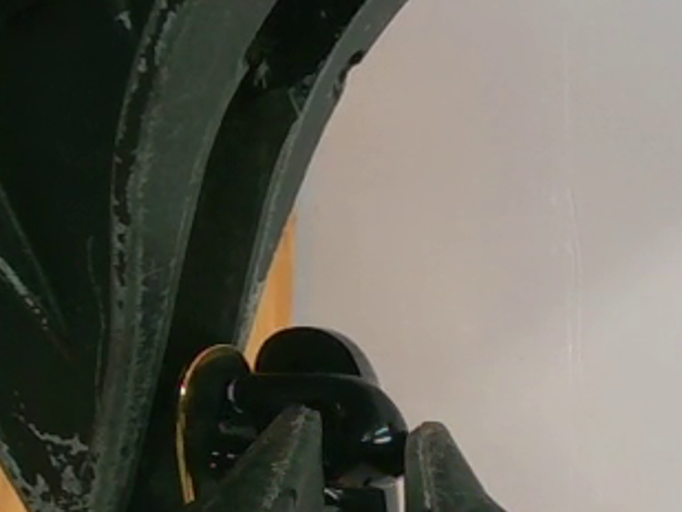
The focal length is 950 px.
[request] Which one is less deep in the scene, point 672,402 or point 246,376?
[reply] Point 246,376.
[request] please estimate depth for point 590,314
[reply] 65 centimetres.
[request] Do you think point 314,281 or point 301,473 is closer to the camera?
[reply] Point 301,473.
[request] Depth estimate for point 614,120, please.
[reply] 67 centimetres.
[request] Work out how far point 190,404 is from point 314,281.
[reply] 63 centimetres.
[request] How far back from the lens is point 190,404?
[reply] 15 centimetres.
